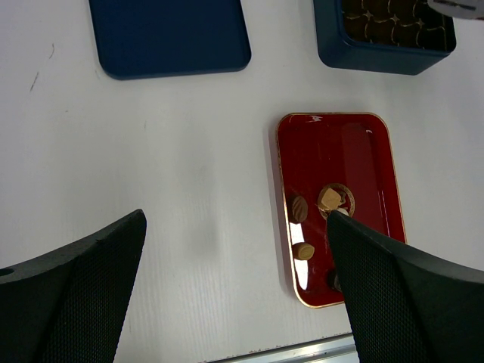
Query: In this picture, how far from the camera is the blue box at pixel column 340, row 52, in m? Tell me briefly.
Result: 0.389 meters or so.
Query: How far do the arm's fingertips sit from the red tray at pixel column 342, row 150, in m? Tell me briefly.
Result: Approximately 0.297 meters.
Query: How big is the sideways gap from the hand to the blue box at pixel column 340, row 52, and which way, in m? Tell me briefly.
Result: Should be 0.135 meters to the right.
